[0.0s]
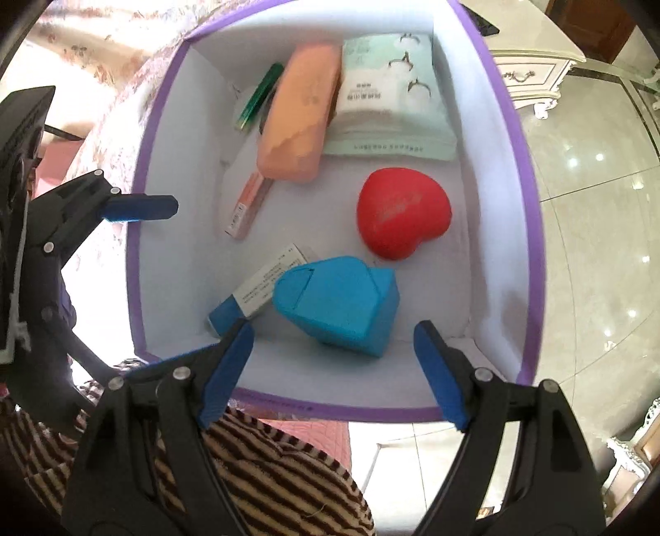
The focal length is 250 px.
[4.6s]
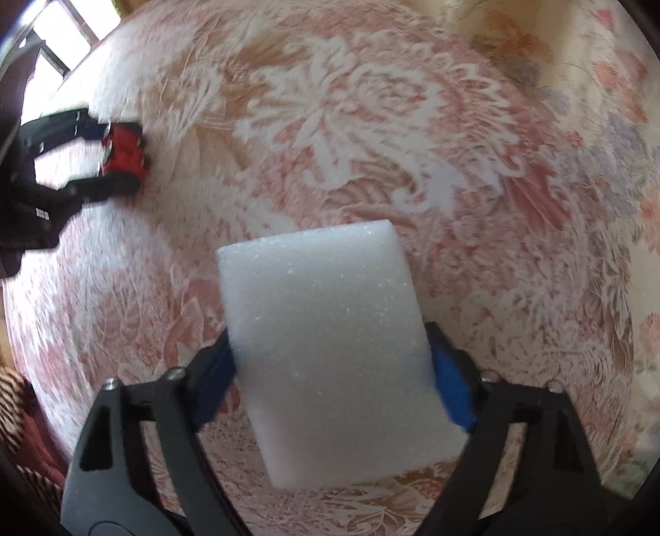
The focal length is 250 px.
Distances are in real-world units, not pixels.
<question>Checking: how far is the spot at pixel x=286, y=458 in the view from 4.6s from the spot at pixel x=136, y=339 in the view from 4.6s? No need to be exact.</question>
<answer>171mm</answer>
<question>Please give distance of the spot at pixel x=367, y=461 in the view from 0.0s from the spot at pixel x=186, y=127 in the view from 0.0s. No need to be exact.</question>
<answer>1273mm</answer>
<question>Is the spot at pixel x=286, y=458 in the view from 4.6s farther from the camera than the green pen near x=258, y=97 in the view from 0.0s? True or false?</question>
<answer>False</answer>
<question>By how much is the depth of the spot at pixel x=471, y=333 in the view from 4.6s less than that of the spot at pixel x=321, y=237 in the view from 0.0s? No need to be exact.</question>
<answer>52mm</answer>
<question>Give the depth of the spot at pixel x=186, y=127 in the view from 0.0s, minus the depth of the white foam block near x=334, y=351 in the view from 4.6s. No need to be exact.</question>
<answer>102mm</answer>
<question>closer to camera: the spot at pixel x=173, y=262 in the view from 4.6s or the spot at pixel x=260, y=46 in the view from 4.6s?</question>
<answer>The spot at pixel x=173, y=262 in the view from 4.6s</answer>
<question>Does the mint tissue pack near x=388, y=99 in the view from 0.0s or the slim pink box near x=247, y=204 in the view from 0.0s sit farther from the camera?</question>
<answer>The slim pink box</answer>
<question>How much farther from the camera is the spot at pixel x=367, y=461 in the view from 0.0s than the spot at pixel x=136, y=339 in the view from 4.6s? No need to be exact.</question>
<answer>700mm</answer>
